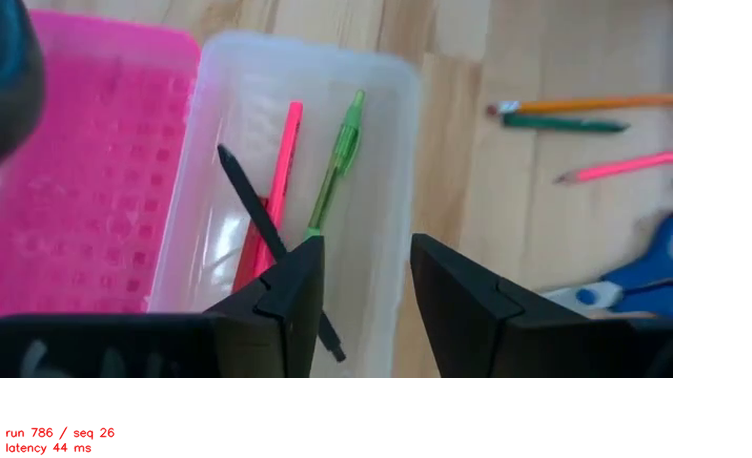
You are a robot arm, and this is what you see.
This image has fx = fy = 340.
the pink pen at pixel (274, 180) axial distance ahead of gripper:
0.110 meters.
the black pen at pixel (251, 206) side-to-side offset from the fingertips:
0.065 meters left.
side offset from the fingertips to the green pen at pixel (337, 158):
0.012 meters left.
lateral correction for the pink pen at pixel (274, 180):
Left.
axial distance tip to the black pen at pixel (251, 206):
0.099 meters.
